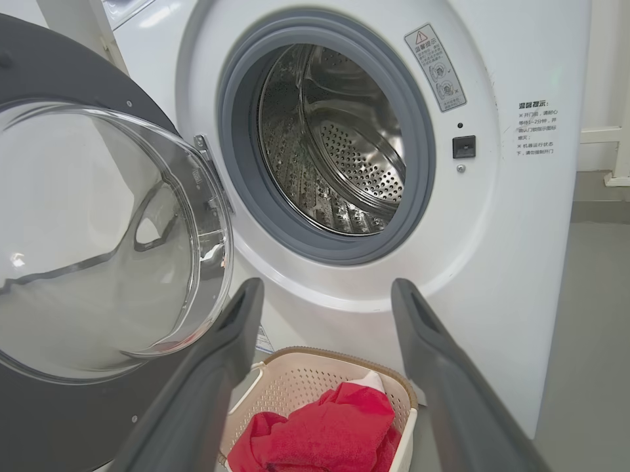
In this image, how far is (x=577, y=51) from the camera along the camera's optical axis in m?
0.23

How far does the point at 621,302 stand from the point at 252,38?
0.80 meters

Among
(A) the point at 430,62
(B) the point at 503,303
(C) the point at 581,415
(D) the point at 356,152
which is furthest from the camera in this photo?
(D) the point at 356,152

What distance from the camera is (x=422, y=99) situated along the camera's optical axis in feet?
1.03

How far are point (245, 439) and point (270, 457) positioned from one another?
0.146 feet

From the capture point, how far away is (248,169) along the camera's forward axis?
508 mm

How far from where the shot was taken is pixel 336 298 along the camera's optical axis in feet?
1.71

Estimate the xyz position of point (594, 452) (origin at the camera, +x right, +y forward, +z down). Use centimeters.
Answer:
(37.6, 41.3, 29.3)

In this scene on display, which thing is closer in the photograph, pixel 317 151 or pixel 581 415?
pixel 581 415

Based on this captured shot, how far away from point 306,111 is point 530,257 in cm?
56.3

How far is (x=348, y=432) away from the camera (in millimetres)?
386

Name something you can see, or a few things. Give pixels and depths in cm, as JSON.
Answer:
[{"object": "white railing", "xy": [625, 130], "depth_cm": 77.6}, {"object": "basket", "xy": [291, 381], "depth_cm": 57.1}]

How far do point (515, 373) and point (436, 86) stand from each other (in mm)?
352

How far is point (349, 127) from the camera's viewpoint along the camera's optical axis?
70.2 centimetres

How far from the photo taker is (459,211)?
349 millimetres

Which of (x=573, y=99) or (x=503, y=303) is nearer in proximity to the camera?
(x=573, y=99)

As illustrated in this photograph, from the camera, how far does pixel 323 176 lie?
759 millimetres

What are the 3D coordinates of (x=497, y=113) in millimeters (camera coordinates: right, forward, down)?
(157, 274, -106)
